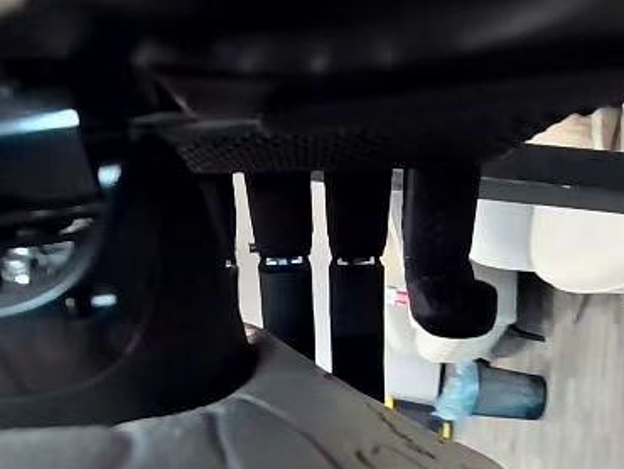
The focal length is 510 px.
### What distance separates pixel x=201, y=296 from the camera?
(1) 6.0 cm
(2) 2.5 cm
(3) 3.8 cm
(1)

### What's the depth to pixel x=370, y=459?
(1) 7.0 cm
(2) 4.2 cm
(1)

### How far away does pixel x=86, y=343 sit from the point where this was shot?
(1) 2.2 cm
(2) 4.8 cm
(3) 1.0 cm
(2)

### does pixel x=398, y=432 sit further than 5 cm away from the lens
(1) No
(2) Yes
(2)

